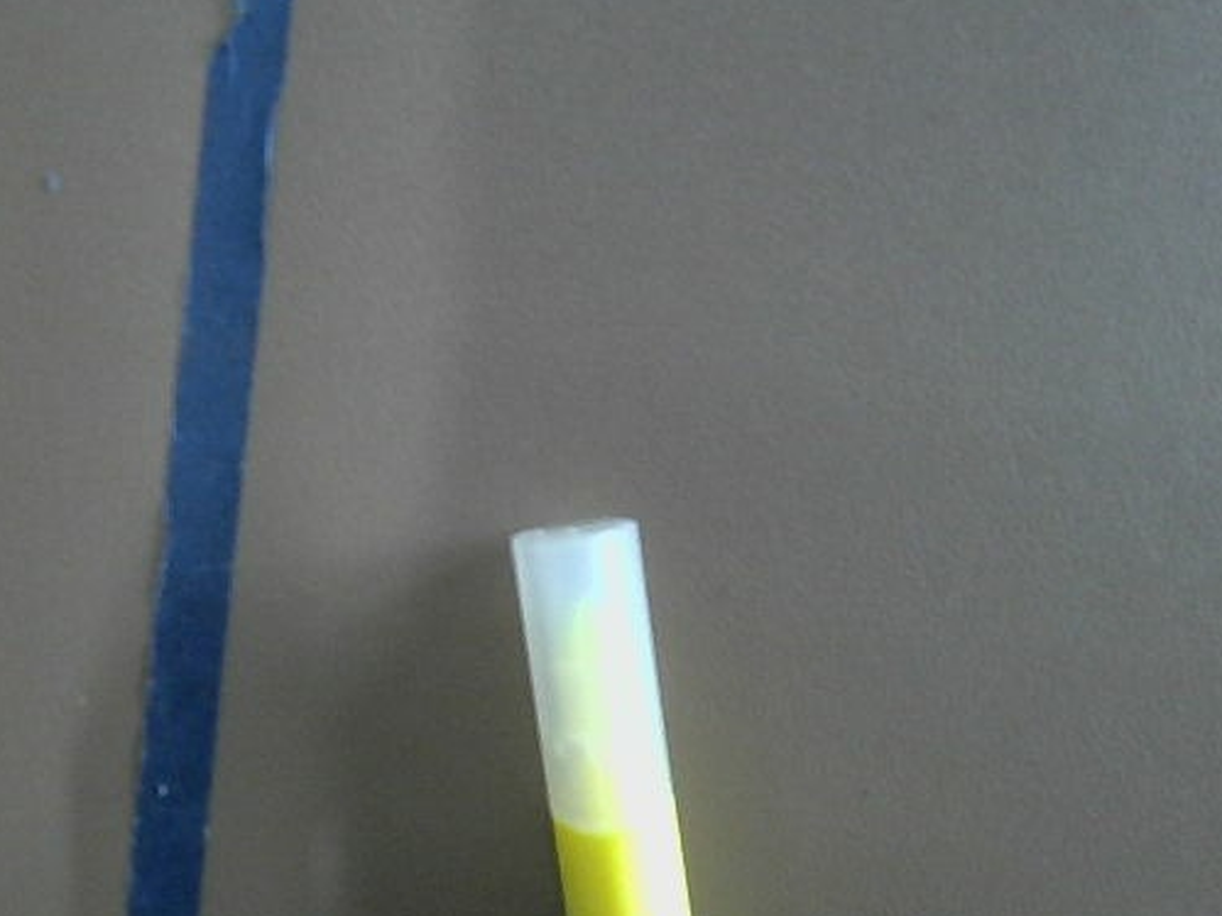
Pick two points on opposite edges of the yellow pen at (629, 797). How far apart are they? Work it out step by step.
Real size: about 1.6 cm
Edge pixels: (549, 808), (675, 791)
Size in the image = sqrt((675 - 549)^2 + (808 - 791)^2) = 127 px
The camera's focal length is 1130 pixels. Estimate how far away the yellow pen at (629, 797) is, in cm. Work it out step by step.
Distance from the camera = focal length * real size / size in the image = 1130 * 1.6 / 127 = 14.2 cm
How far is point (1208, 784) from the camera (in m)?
0.14
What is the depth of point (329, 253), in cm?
14.6
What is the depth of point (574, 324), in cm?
14.5
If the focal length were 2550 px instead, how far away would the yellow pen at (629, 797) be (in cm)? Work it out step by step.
Distance from the camera = focal length * real size / size in the image = 2550 * 1.6 / 127 = 32.1 cm
